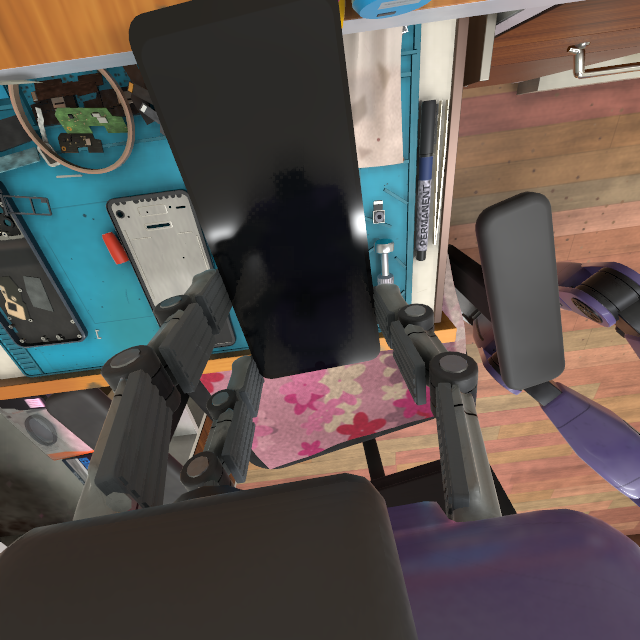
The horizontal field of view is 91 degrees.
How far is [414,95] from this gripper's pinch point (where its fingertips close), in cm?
22.0

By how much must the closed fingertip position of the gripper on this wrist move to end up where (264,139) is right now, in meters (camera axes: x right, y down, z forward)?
(-0.016, -0.078, -0.032)

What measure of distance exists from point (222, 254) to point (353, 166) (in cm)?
6.9

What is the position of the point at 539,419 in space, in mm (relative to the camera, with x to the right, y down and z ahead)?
(1021, 463, 1451)

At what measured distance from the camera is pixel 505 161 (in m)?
0.884

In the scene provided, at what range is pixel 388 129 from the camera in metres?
0.251

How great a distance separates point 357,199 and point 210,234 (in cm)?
6.7

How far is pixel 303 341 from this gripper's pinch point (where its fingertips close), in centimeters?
1.9

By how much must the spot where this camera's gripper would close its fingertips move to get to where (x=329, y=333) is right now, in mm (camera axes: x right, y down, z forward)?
(10, 0, 16)

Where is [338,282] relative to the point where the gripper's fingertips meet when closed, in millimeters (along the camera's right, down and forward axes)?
(14, -26, 1)

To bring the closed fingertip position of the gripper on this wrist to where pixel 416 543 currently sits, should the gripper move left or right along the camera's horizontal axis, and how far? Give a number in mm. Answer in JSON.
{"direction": "right", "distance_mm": 17}

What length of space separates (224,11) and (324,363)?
0.500 ft

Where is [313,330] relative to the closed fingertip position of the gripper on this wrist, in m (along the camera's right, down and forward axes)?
(0.002, -0.002, 0.014)

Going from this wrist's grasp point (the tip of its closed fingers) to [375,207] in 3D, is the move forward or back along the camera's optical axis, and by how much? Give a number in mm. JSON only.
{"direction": "forward", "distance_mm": 133}

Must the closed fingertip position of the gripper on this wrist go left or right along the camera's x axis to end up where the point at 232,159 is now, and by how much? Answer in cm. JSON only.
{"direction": "left", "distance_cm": 3.0}

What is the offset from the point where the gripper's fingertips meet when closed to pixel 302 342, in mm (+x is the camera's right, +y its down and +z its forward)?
(-4, 5, 18)

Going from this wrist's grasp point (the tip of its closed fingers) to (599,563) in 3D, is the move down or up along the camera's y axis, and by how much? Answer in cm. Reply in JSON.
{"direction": "down", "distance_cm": 1.8}

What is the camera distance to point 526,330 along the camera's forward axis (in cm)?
41.4

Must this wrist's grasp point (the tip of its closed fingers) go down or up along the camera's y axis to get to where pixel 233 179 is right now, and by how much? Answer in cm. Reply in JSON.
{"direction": "up", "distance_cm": 6.5}

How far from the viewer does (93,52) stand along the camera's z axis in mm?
153
